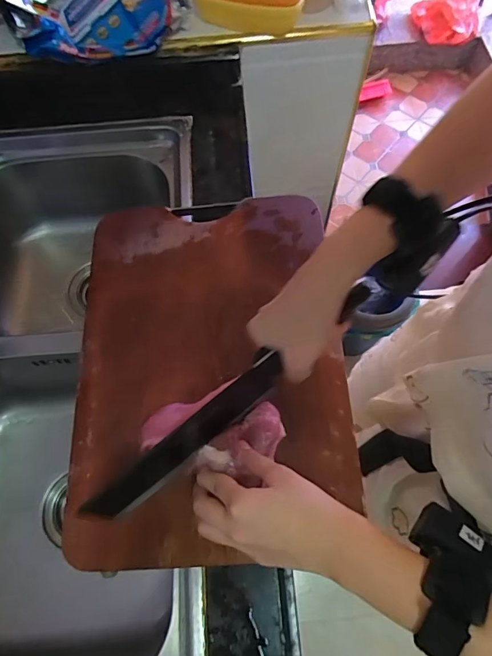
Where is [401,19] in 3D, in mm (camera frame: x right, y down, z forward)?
(666, -1321, 1802)

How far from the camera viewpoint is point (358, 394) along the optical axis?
618 mm

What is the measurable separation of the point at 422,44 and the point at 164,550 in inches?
83.48

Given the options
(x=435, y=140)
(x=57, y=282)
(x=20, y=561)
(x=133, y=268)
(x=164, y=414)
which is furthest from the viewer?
(x=57, y=282)

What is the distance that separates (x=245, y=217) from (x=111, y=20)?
354 mm

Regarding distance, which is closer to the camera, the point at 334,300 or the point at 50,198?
the point at 334,300

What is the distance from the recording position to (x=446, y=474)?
1.098 ft

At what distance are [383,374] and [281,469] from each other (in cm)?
26.0

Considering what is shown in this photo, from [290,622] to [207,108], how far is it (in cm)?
67.4

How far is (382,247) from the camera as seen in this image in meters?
0.296

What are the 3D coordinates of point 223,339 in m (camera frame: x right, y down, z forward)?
(-0.024, 0.012, 0.450)

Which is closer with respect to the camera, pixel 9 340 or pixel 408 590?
pixel 408 590

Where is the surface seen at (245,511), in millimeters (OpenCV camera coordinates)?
(0, 135, 309)

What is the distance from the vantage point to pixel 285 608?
0.376 meters

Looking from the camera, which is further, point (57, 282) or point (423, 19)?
point (423, 19)

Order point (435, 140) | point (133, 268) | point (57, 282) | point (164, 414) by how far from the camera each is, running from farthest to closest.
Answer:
1. point (57, 282)
2. point (133, 268)
3. point (164, 414)
4. point (435, 140)

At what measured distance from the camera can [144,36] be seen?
0.582 meters

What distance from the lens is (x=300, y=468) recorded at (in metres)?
0.404

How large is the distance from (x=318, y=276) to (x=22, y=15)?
22.34 inches

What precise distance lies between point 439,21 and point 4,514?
219.5 cm

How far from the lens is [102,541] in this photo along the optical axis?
15.21 inches

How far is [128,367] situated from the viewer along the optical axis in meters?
0.444

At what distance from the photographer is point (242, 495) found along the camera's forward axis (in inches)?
12.52
